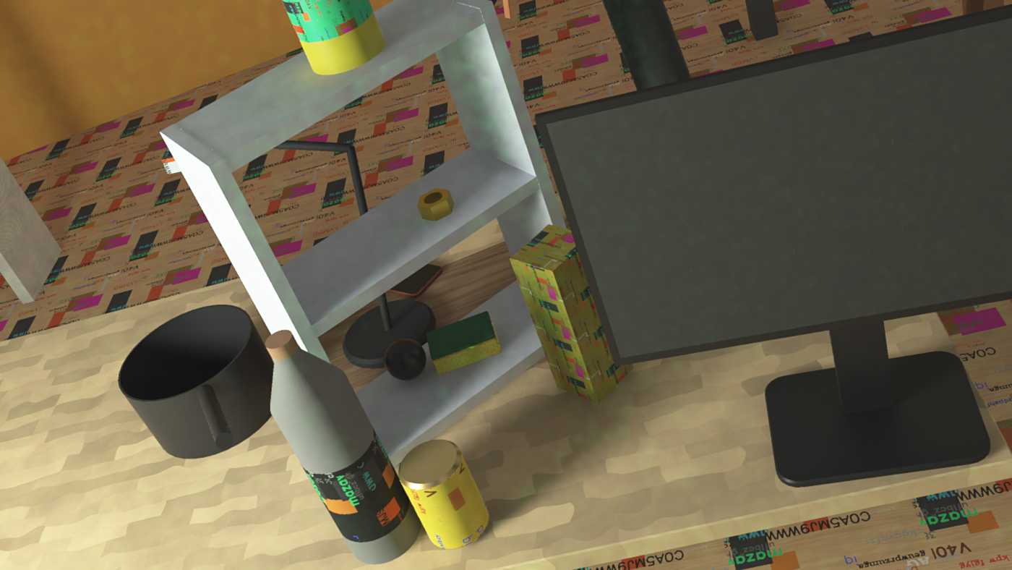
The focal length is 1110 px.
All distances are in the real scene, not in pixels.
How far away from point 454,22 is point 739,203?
39.0cm

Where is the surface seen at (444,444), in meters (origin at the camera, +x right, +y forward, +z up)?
(-0.069, 1.245, -0.178)

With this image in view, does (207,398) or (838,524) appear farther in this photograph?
(838,524)

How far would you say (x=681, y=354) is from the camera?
1.192 metres

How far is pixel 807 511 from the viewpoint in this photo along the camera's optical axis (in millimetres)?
1176

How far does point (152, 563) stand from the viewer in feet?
4.594

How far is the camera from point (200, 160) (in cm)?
114.4

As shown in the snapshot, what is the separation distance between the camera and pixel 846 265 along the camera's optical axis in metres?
1.103

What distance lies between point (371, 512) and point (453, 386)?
0.270m

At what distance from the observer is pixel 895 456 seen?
1.171 metres

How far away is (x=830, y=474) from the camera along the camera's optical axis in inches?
46.37

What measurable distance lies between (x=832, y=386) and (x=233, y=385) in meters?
0.776

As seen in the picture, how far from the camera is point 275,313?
1298 mm

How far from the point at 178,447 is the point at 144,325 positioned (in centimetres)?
40.1

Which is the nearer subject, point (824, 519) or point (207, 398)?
point (207, 398)

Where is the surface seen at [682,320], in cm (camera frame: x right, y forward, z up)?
(18.4, 116.4, -3.7)

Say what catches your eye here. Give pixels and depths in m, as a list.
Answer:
- sponge [462, 343]: 1.477 m
- can [444, 494]: 1.212 m

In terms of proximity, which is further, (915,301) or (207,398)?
(207,398)
